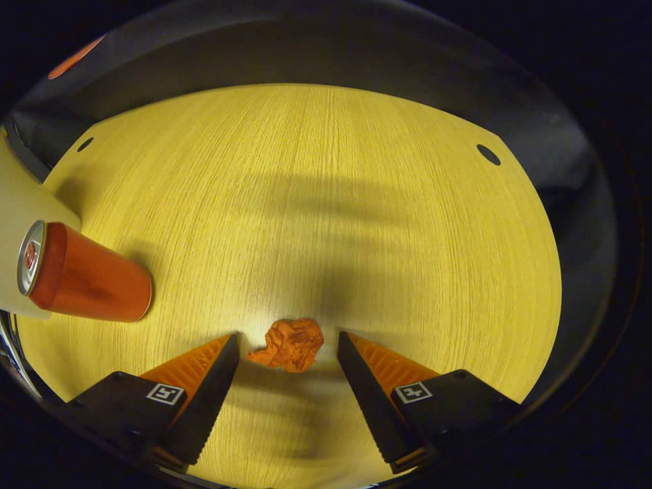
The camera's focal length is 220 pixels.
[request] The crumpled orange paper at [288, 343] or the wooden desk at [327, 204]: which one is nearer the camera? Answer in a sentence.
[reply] Between the crumpled orange paper at [288, 343] and the wooden desk at [327, 204], the one closer to the camera is the crumpled orange paper.
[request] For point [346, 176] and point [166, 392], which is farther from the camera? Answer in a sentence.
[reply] In this photo, of point [346, 176] and point [166, 392], the more distant one is point [346, 176].
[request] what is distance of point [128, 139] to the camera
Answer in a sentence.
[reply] In this image, the depth of point [128, 139] is roughly 20.5 centimeters.
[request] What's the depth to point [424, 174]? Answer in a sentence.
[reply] The camera is separated from point [424, 174] by 23.6 centimeters.
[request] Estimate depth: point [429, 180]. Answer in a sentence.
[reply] In this image, the depth of point [429, 180] is roughly 23.3 centimeters.
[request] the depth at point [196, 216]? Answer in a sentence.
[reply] The z-distance from the camera to point [196, 216] is 16.9 centimeters.
